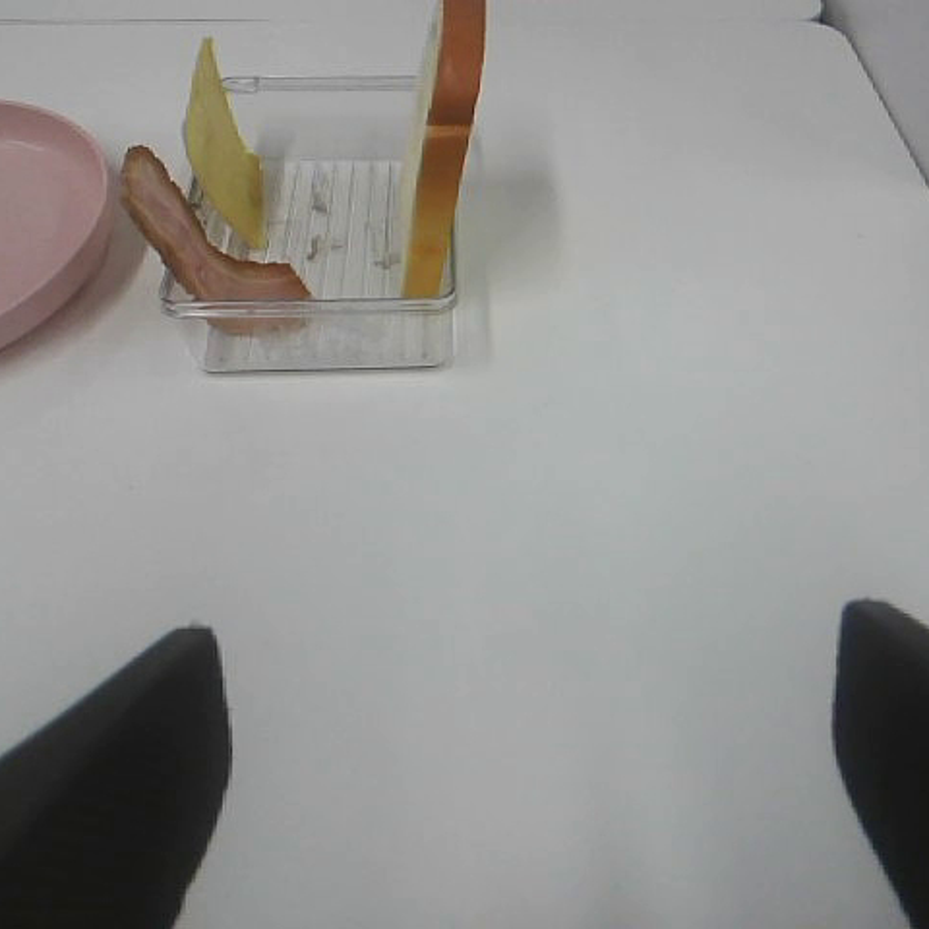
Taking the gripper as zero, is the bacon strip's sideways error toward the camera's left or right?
left
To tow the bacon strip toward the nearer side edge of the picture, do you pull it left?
yes
